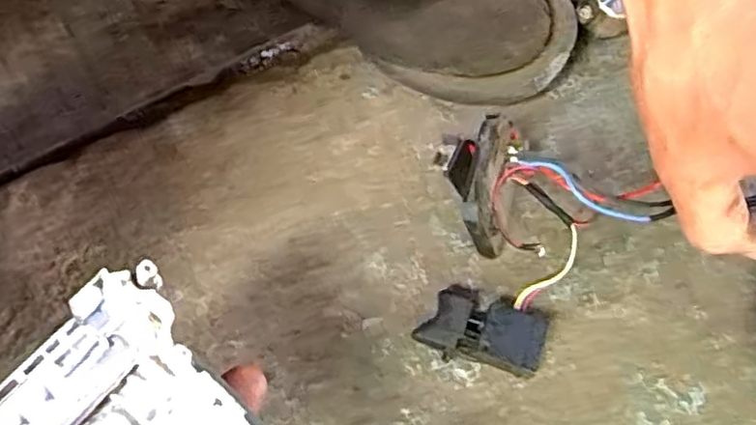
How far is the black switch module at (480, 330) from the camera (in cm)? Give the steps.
Opposite edges: (414, 328), (540, 363)
Real size: about 6.2 cm
Apparent size = sqrt((540 - 414)^2 + (363 - 328)^2) = 131 px
Focal length: about 650 px
Distance from the camera = focal length * real size / apparent size = 650 * 6.2 / 131 = 30.8 cm
